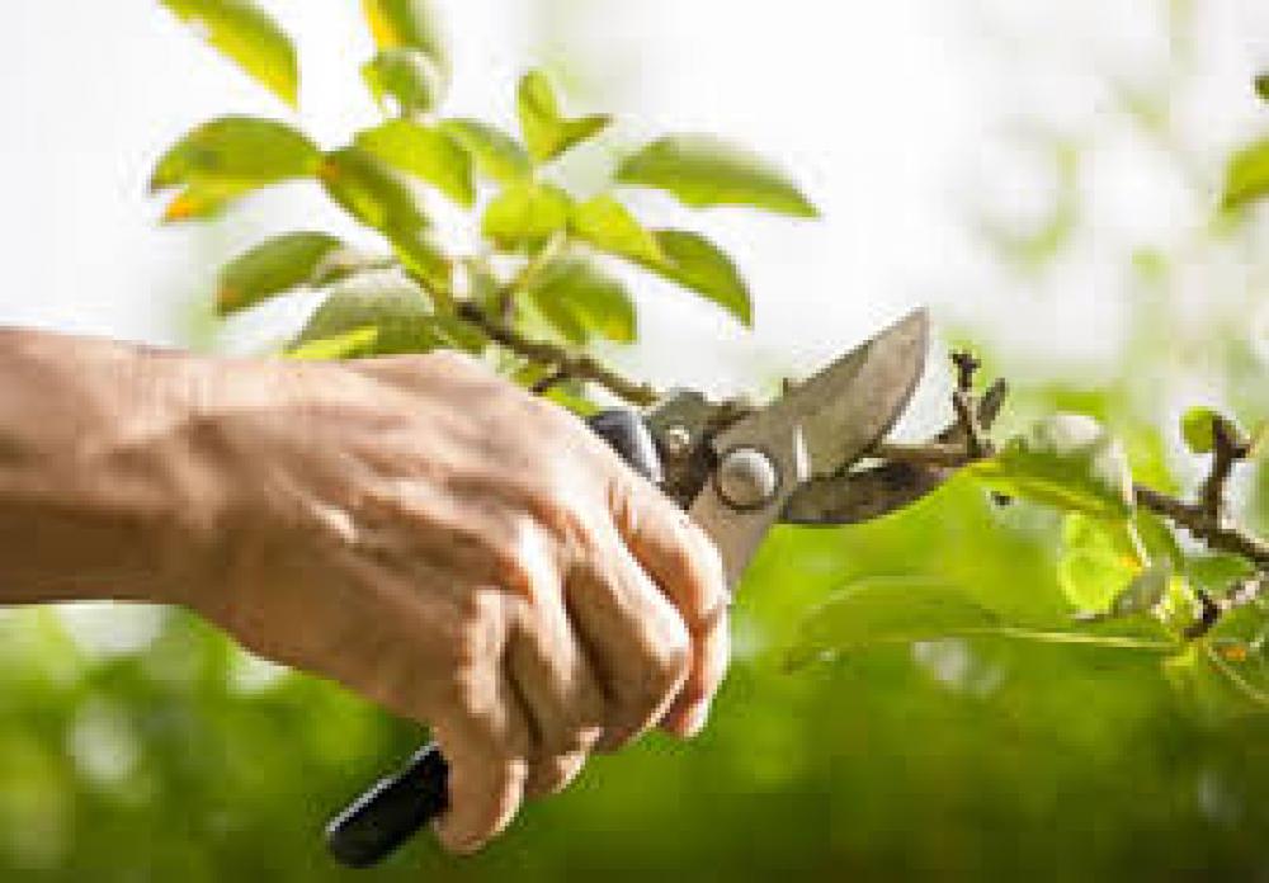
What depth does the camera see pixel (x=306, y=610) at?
~76.2 cm
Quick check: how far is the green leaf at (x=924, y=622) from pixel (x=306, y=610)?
~16.0 cm
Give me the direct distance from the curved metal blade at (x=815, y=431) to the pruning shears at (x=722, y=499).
~2.9 cm
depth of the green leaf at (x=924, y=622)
~83.1 cm
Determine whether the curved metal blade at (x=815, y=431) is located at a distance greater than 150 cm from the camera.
no
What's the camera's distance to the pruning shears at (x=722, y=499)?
~86.7 cm
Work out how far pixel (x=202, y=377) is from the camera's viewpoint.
~76.5 cm
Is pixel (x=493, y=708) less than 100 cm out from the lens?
yes
